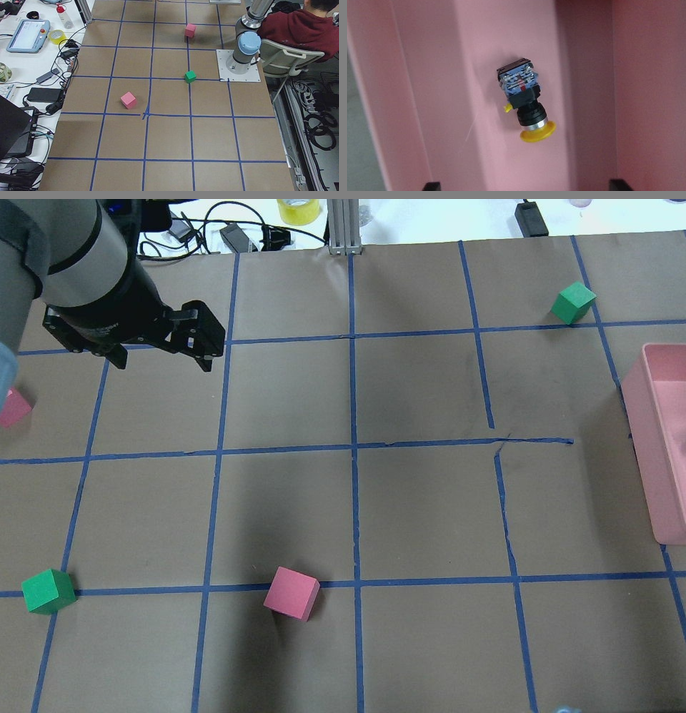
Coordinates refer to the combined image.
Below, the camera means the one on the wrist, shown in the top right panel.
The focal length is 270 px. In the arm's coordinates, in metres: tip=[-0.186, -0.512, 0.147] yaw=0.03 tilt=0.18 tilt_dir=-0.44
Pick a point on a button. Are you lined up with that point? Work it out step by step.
Button: pixel (524, 101)
Where the gripper would land: (493, 118)
Gap right in the picture ≈ 0.027 m
Gap up in the picture ≈ 0.024 m
Picture right, in the arm's axes = (cos(yaw), sin(yaw)) = (cos(0.03), sin(0.03)) = (1.000, 0.030)
Picture up, in the arm's axes = (-sin(yaw), cos(yaw)) = (-0.030, 1.000)
Move = gap right * picture right + gap up * picture up = 0.027 * (1.000, 0.030) + 0.024 * (-0.030, 1.000) = (0.026, 0.025) m
New position = tip + move = (-0.186, -0.512) + (0.026, 0.025) = (-0.160, -0.487) m
Length of the move = sqrt(0.026^2 + 0.025^2) = 0.036 m
Lined up (within 0.02 m)? 0.036 >= 0.02, so no
